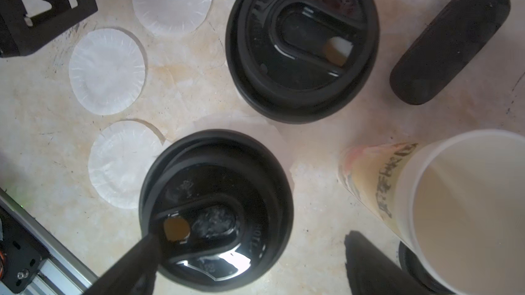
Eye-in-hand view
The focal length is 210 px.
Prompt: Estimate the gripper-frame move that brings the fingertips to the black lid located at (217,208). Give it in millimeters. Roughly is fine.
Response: Left: 18 millimeters, up: 5 millimeters, forward: 20 millimeters.

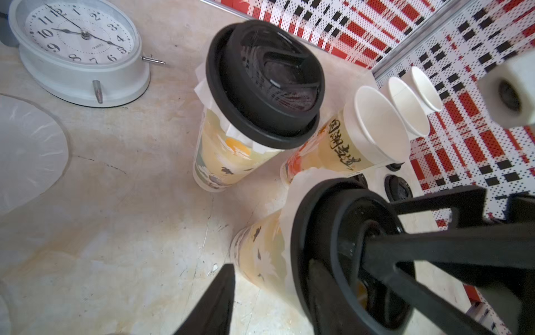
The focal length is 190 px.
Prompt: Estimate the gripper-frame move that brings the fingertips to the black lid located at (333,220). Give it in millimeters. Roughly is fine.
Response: Right: 31 millimeters, up: 23 millimeters, forward: 9 millimeters.

